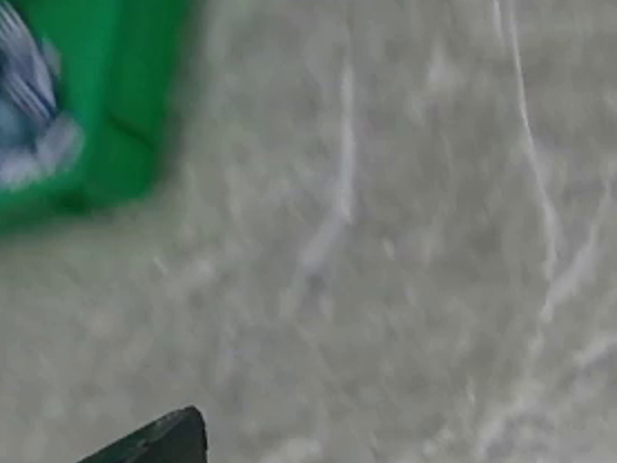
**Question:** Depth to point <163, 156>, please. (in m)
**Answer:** Roughly 0.613 metres from the viewpoint.

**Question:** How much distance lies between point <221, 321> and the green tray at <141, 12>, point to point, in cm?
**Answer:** ~22.7 centimetres

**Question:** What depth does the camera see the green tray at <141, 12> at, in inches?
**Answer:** Estimated at 24.3 inches.

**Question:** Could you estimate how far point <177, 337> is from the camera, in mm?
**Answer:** About 539 millimetres from the camera.

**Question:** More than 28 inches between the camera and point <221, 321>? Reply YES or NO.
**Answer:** NO.

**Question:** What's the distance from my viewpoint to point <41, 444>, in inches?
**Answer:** Approximately 23.1 inches.

